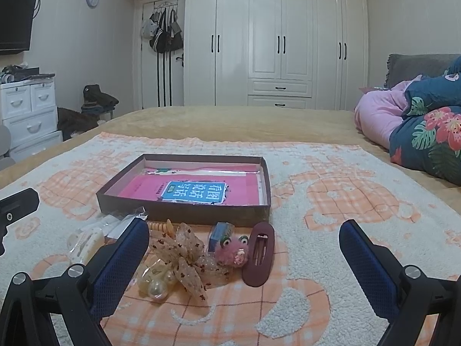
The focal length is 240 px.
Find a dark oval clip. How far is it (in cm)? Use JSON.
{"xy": [259, 256], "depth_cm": 26.2}
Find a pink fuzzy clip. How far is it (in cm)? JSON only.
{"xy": [232, 253], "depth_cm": 24.6}
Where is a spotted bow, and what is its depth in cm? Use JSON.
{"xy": [190, 259], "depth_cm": 24.8}
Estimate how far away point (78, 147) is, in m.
0.691
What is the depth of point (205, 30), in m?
2.535
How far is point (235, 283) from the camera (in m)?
0.237
